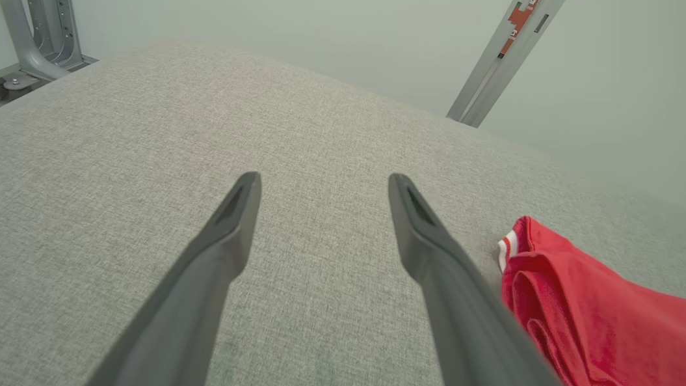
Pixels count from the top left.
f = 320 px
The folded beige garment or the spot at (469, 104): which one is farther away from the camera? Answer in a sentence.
This image doesn't seem to have a folded beige garment in it.

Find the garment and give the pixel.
(601, 326)

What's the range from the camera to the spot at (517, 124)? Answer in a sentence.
In camera coordinates, the spot at (517, 124) has a depth of 72.9 cm.

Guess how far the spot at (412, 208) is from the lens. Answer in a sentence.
In camera coordinates, the spot at (412, 208) has a depth of 8.9 cm.

